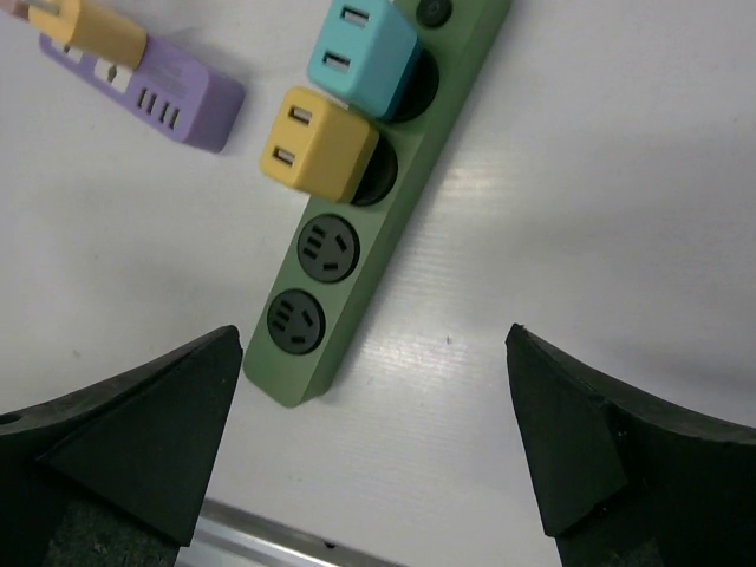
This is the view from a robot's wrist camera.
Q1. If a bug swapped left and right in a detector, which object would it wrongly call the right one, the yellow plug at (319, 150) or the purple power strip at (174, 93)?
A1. the purple power strip

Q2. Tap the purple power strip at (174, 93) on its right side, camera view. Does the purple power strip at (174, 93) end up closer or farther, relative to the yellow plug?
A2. farther

